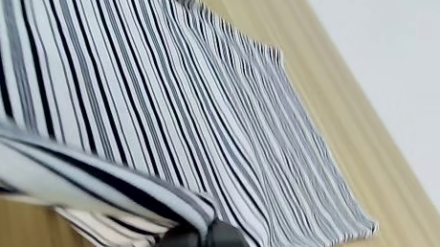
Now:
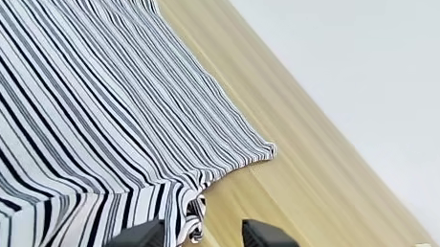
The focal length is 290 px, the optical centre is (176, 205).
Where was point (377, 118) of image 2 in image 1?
out of view
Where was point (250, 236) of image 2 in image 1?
on the gripper
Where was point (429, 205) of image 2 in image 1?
out of view
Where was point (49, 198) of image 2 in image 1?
moved
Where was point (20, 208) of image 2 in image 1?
moved
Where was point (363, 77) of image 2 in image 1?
out of view
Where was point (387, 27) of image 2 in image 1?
out of view
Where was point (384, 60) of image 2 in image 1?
out of view
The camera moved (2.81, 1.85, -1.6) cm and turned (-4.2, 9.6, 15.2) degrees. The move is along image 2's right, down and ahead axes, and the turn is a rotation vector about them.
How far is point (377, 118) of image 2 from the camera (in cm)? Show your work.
Match in image 1: out of view, so can't triangulate
Depth by eye ≈ 60.3 cm
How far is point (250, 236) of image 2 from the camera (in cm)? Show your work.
Match in image 1: it moves with the camera, so can't triangulate
Depth by eye ≈ 8.6 cm
